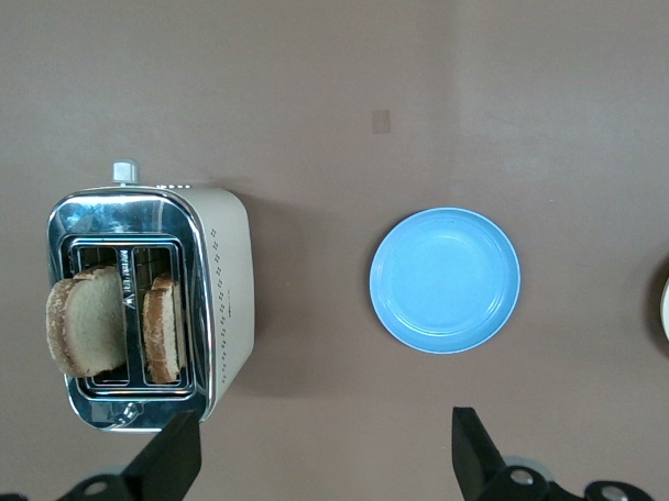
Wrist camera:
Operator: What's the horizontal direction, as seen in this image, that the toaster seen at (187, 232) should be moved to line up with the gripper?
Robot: right
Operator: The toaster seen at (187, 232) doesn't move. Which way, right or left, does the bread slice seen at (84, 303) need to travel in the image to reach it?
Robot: right
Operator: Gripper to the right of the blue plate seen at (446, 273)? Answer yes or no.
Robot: no
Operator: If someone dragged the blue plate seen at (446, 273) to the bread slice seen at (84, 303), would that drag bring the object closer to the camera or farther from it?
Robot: closer
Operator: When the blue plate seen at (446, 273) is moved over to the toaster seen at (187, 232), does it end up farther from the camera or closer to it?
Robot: closer
